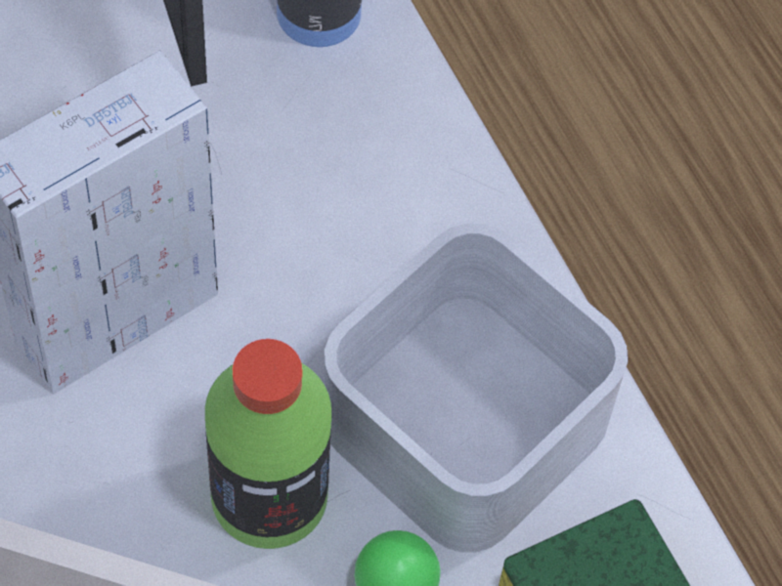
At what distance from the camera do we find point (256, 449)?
97.5cm

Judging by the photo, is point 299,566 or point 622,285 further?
point 622,285

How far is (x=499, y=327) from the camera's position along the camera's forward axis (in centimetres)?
112.3

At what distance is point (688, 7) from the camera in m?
2.04

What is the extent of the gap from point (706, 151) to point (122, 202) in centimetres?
105.4

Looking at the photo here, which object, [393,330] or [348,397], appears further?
[393,330]

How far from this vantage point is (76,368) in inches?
42.99

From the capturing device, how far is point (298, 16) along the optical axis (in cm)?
118.0

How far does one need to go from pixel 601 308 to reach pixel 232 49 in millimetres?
751

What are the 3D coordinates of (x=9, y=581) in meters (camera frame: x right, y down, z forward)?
(-0.174, 0.132, 1.020)

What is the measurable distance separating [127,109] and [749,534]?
0.96m

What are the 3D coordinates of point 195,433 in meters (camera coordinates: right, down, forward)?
(-0.096, 0.069, 1.092)

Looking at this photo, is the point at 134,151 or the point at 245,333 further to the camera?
the point at 245,333

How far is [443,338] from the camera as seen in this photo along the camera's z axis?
1119 mm

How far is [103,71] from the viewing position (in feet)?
3.90

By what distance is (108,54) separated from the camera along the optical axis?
1193 millimetres

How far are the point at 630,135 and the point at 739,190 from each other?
0.11m
